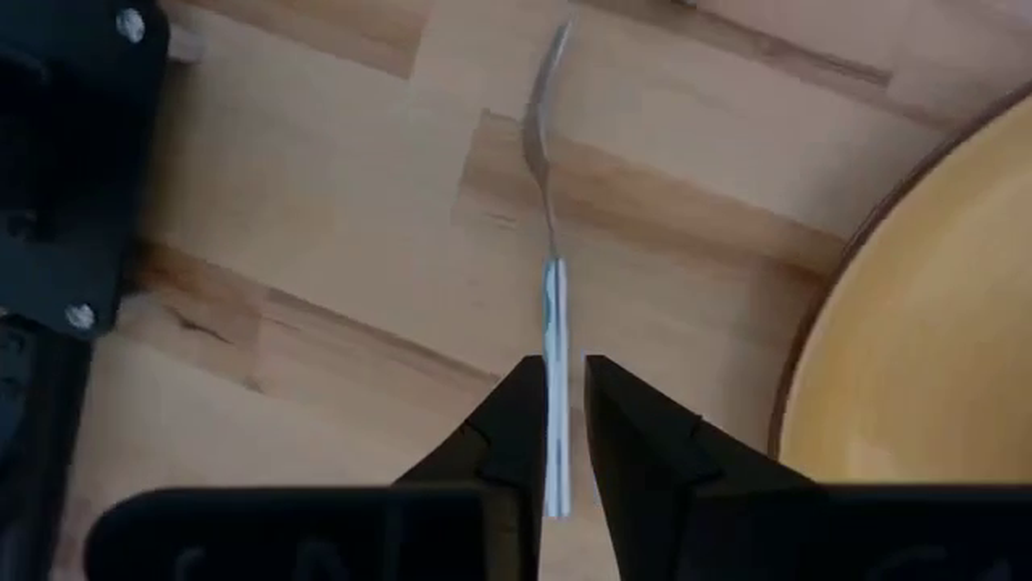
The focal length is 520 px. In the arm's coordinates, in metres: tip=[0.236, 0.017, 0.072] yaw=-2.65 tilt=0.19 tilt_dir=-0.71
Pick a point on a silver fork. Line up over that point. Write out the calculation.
Silver fork: at (553, 307)
Where the gripper would land: (563, 305)
Gap right in the image ≈ -0.004 m
Gap up in the image ≈ 0.000 m
Image right, in the arm's axes = (cos(yaw), sin(yaw)) = (cos(-2.65), sin(-2.65)) = (-0.882, -0.472)
Image up, in the arm's axes = (-sin(yaw), cos(yaw)) = (0.472, -0.882)
Move = gap right × image right + gap up × image up = -0.004 × (-0.882, -0.472) + 0.000 × (0.472, -0.882) = (0.004, 0.002) m
Goal = tip + move = (0.236, 0.017) + (0.004, 0.002) = (0.240, 0.019) m
Distance to move = √(0.004² + 0.002²) = 0.004 m
Lined up before moving (within 0.02 m)? 0.004 < 0.02, so yes
